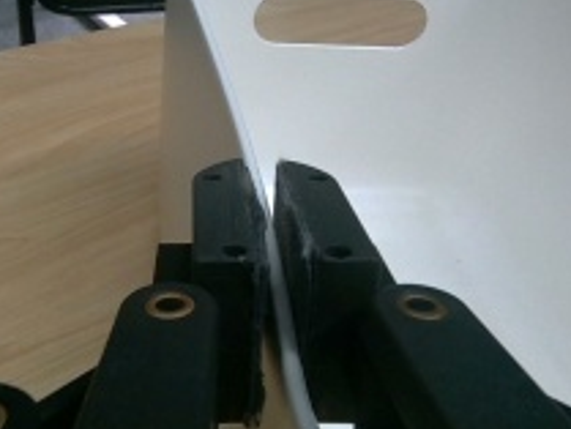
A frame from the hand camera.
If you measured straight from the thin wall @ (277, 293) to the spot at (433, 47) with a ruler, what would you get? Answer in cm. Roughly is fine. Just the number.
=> 25
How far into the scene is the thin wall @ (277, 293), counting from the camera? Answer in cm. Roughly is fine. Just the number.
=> 9
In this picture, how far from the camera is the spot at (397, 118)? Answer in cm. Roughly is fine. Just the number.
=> 32
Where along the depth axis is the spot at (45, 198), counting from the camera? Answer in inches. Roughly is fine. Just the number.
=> 12
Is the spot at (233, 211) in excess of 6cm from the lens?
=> Yes.
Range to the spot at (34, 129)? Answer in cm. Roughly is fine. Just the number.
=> 34
